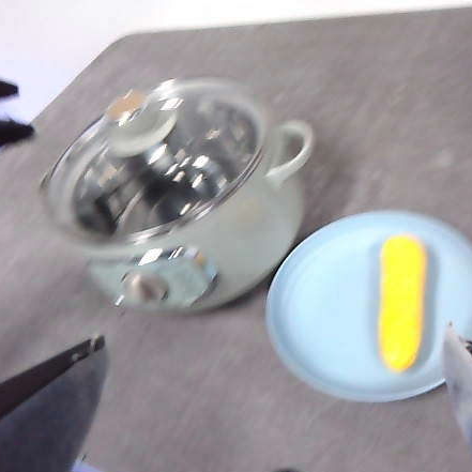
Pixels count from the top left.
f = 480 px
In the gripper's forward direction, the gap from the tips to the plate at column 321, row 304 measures 301 mm.
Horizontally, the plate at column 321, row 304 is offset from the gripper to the right.
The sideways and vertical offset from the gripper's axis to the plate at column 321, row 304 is 42 mm right and 140 mm down.
